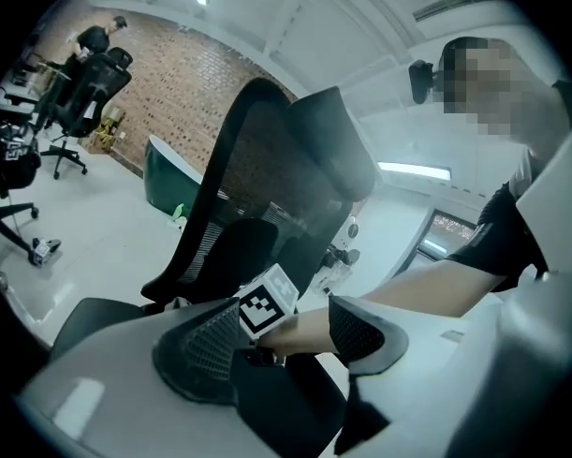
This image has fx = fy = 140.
Is the spot at (241,199) nearer the camera than the dark green bathtub at (168,171), or is it the reverse?
the spot at (241,199)
The spot at (268,344) from the dark green bathtub at (168,171), distance? No need to be exact.
68 inches
Estimate depth: the spot at (268,344). No need to be exact.
8 inches
Depth of the spot at (292,324) from the viewer? No need to be exact.
8 inches
Farther one, the spot at (297,159) or the spot at (328,284)?
the spot at (328,284)
The spot at (344,159) or the spot at (392,162): which one is farther away from the camera?
the spot at (392,162)
need distance the spot at (328,284) to the spot at (392,162)
No need to be exact.
95 inches
